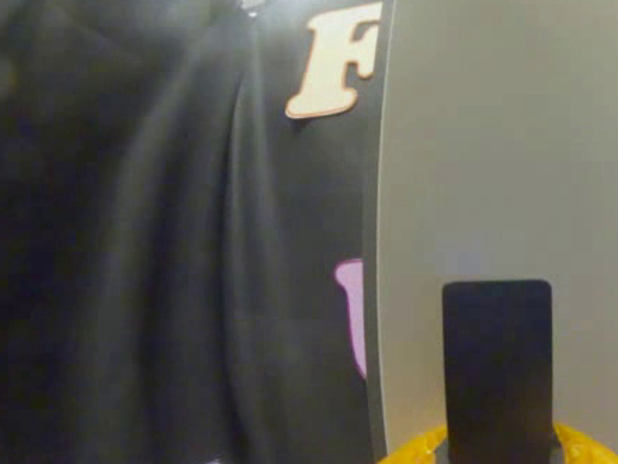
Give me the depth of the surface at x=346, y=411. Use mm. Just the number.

732

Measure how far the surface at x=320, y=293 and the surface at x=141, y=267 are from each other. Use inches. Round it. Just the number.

13

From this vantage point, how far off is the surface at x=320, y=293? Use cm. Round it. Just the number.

78

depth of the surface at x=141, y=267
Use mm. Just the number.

756

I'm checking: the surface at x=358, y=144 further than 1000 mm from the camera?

no

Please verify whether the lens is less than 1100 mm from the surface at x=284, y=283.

yes

